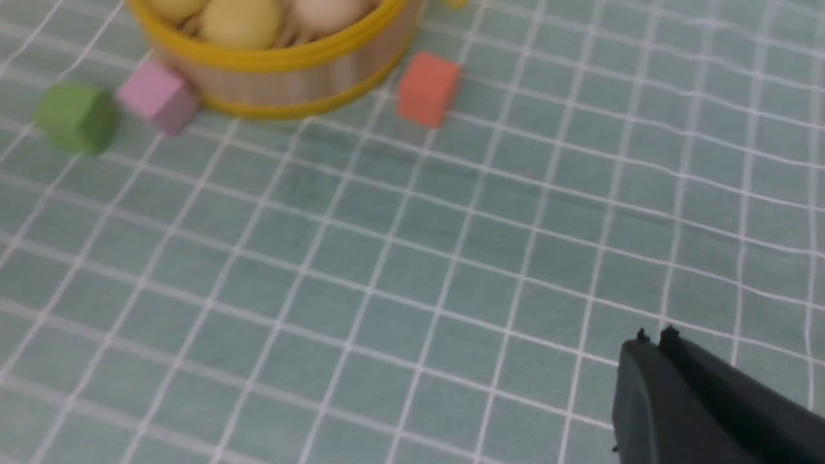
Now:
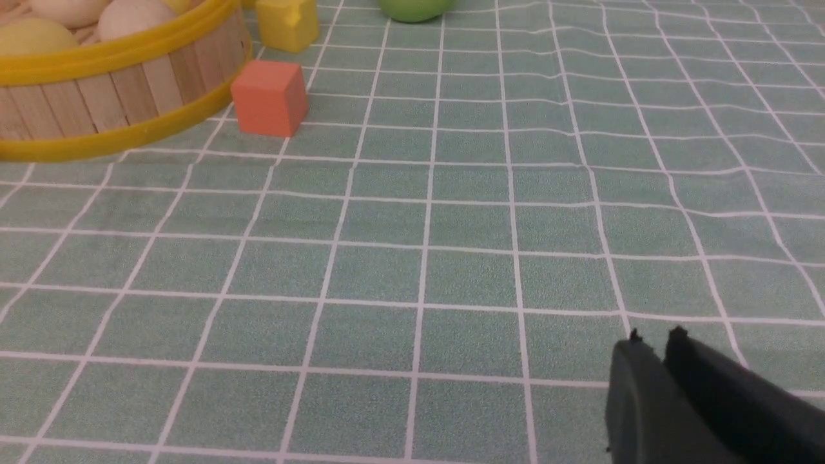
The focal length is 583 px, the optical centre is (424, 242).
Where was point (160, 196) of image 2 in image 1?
[331, 179]
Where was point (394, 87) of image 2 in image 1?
[536, 76]
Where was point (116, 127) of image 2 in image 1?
[301, 102]
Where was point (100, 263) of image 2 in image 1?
[287, 239]
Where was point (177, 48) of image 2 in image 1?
[355, 43]
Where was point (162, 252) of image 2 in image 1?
[330, 238]
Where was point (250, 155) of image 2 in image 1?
[403, 143]
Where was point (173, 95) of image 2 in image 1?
[346, 80]
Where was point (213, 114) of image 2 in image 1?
[377, 86]
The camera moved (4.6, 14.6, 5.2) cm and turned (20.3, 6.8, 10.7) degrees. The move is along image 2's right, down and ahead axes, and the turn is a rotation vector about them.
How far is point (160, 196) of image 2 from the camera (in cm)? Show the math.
Same point in image 1: (331, 179)
Lens distortion: small
Corrected for the turn = (331, 179) rotated by (-20.3, -6.8, -10.7) degrees = (263, 416)
Shift in y = 416 - 196 = 220 px
Pixels from centre = 416 - 242 = 174 px
Depth = (focal length · move down - pixels from centre · move ahead) / shift = (583 · 14.6 - 174 · 5.2) / 220 = (8511.8 - 904.8) / 220 = 7607 / 220 = 34.6 cm
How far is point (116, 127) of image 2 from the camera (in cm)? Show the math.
Same point in image 1: (301, 102)
Lens distortion: small
Corrected for the turn = (301, 102) rotated by (-20.3, -6.8, -10.7) degrees = (223, 342)
Shift in y = 342 - 127 = 215 px
Pixels from centre = 342 - 242 = 100 px
Depth = (focal length · move down - pixels from centre · move ahead) / shift = (583 · 14.6 - 100 · 5.2) / 215 = (8511.8 - 520) / 215 = 7991.8 / 215 = 37.2 cm
